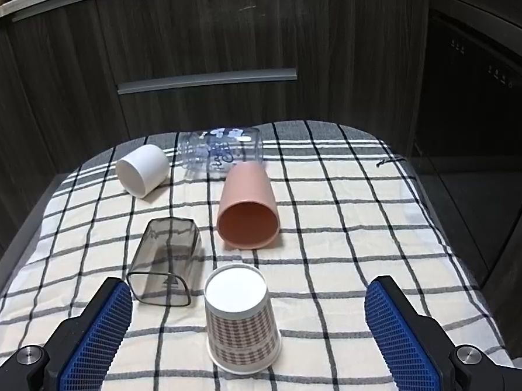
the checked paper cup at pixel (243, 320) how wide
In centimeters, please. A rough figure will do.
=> 6 centimeters or so.
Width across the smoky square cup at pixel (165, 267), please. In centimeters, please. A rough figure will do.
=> Roughly 8 centimeters.
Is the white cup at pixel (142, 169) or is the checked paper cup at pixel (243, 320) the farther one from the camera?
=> That's the white cup.
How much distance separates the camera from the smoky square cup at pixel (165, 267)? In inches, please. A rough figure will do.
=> Approximately 17 inches.
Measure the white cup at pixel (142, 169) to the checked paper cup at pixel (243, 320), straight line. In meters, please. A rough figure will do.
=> It's about 0.31 meters.
